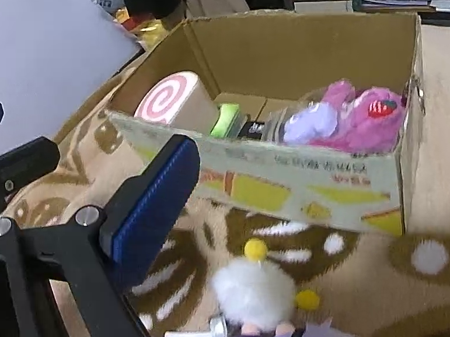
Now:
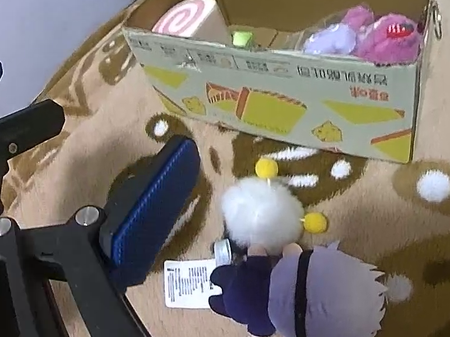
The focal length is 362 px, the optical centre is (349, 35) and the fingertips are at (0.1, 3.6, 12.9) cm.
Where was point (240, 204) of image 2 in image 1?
[231, 287]
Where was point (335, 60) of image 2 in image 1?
[310, 152]
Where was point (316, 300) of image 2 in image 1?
out of view
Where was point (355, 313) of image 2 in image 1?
out of view
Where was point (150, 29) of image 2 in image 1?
[133, 112]
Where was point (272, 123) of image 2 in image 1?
[261, 203]
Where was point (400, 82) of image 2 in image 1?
[380, 170]
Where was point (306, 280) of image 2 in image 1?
out of view
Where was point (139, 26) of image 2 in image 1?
[121, 109]
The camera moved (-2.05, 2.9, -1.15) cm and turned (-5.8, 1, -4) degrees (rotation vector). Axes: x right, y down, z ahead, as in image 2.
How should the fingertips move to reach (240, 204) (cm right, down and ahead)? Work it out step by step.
In image 1: (231, 287)
Lens distortion: too large to triangulate
Depth ≈ 21.3 cm
Right of the camera ≈ -7.2 cm
Down from the camera ≈ 11.2 cm
Offset = (right, down, depth) - fingertips = (-7.2, 11.2, 21.3) - (0.1, 3.6, 12.9) = (-7.3, 7.6, 8.4) cm
Would the fingertips close on that exact spot? no
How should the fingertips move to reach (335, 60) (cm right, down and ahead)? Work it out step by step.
In image 1: (310, 152)
Lens distortion: too large to triangulate
Depth ≈ 21.0 cm
Right of the camera = (x - centre x) · depth / focal length = (335 - 349) · 21.0 / 362 = -0.8 cm
Down from the camera = (y - centre y) · depth / focal length = (60 - 35) · 21.0 / 362 = 1.5 cm
Offset = (right, down, depth) - fingertips = (-0.8, 1.5, 21.0) - (0.1, 3.6, 12.9) = (-0.9, -2.1, 8.1) cm
Would the fingertips close on that exact spot? no
